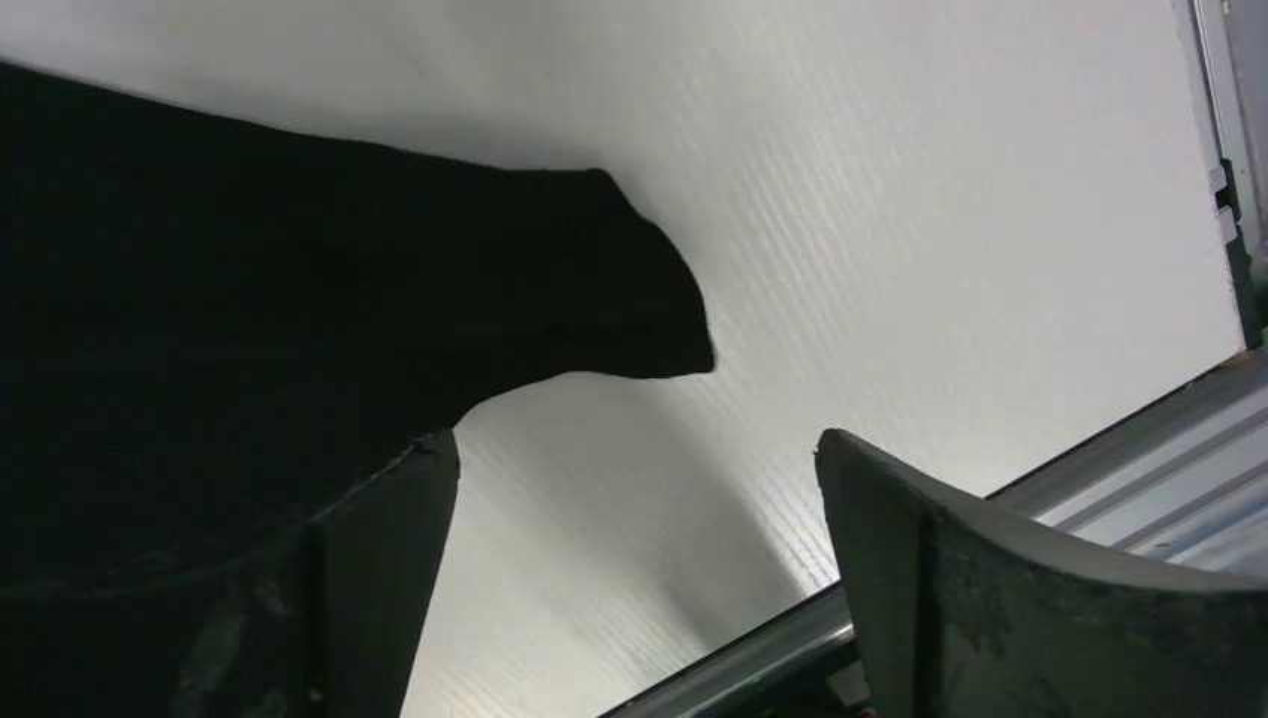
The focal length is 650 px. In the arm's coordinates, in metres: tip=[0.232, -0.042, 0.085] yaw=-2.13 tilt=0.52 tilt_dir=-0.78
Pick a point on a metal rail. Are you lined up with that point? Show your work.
Metal rail: at (1107, 449)
Where the gripper would land: (609, 333)
Gap right in the picture ~ 0.214 m
Gap up in the picture ~ -0.064 m
Picture right, in the arm's axes = (cos(yaw), sin(yaw)) = (cos(-2.13), sin(-2.13)) = (-0.531, -0.848)
Picture up, in the arm's axes = (-sin(yaw), cos(yaw)) = (0.848, -0.531)
Move = gap right * picture right + gap up * picture up = 0.214 * (-0.531, -0.848) + (-0.064) * (0.848, -0.531) = (-0.168, -0.147) m
Goal = tip + move = (0.232, -0.042) + (-0.168, -0.147) = (0.064, -0.189) m
Distance to move = sqrt((-0.168)**2 + (-0.147)**2) = 0.223 m
Lined up (within 0.02 m)? 0.223 >= 0.02, so no
